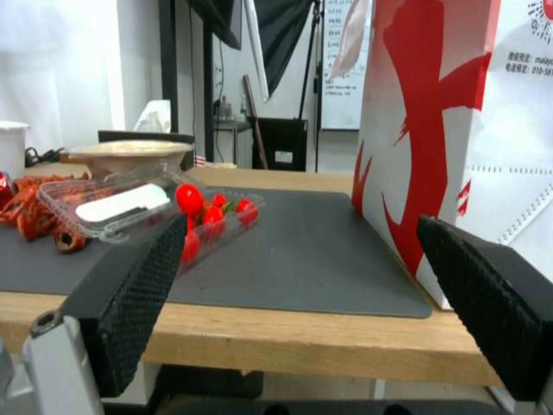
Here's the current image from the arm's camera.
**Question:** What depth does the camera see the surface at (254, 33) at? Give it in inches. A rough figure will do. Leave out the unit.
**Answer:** 49

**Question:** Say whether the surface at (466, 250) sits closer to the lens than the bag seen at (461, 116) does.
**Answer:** yes

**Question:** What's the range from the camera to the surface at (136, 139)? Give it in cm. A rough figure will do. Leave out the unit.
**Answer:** 74

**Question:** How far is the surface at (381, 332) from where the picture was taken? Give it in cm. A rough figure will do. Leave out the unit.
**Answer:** 22

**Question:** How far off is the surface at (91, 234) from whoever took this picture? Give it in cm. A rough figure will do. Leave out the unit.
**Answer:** 29

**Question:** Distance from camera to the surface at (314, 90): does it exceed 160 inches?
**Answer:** no

